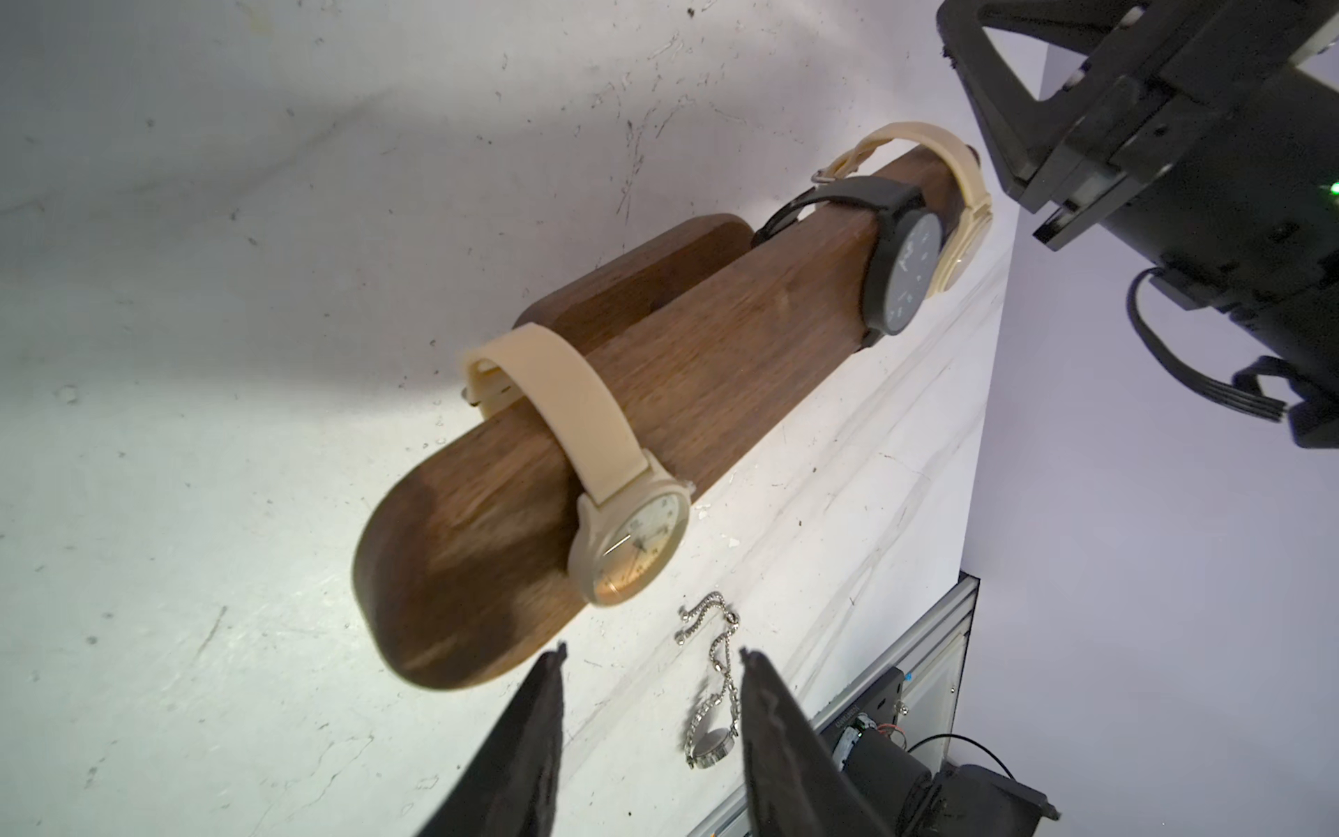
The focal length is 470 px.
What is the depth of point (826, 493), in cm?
33.1
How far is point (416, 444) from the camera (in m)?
0.16
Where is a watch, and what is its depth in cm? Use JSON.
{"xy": [634, 501], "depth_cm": 9.8}
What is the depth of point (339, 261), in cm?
13.6
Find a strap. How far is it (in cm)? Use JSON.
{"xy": [527, 364], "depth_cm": 9.7}
